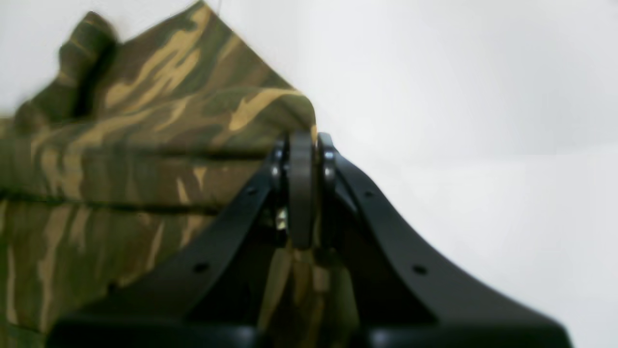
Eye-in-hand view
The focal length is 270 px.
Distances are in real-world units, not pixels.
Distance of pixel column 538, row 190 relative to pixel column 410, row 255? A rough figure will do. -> Around 14 centimetres.
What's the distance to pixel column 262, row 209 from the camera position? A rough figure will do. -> Around 8 centimetres.
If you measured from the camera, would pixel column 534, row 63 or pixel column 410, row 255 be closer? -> Pixel column 410, row 255.
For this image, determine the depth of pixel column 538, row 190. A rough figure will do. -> Around 15 centimetres.
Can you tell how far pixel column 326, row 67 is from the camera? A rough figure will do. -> Around 18 centimetres.
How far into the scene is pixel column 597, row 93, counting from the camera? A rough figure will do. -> Around 16 centimetres.
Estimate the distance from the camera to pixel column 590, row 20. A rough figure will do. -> Around 17 centimetres.
